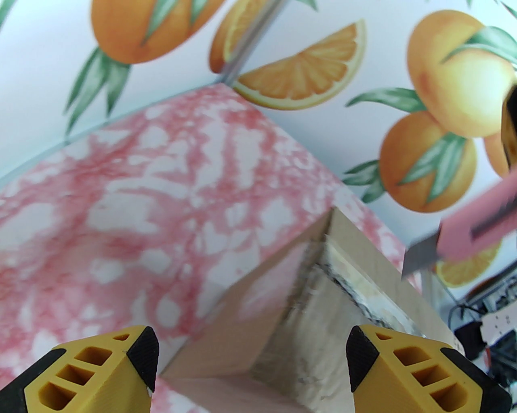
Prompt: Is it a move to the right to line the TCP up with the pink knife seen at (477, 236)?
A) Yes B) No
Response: A

